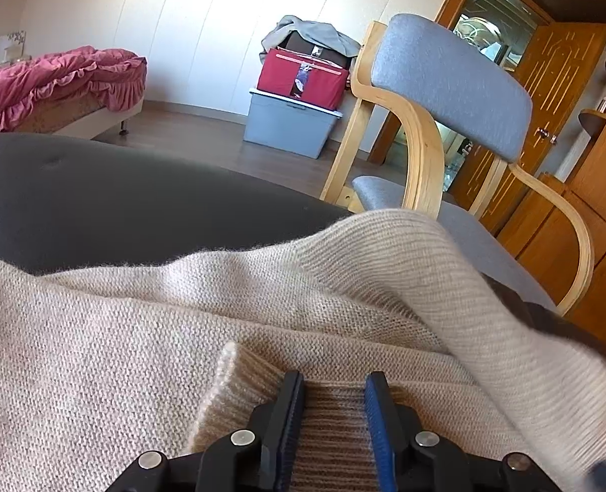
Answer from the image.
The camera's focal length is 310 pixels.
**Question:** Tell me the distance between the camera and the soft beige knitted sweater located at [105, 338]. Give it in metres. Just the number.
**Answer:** 0.100

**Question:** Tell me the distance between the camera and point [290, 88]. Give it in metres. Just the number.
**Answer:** 1.679

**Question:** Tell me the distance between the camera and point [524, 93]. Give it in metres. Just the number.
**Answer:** 0.592

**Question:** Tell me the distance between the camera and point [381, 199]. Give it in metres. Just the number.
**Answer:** 0.586

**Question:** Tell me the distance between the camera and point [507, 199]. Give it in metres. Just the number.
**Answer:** 1.661

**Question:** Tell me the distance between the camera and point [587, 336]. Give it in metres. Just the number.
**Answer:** 0.269

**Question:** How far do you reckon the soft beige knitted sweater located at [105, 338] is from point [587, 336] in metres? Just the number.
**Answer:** 0.493

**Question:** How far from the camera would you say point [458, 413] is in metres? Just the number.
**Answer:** 0.109

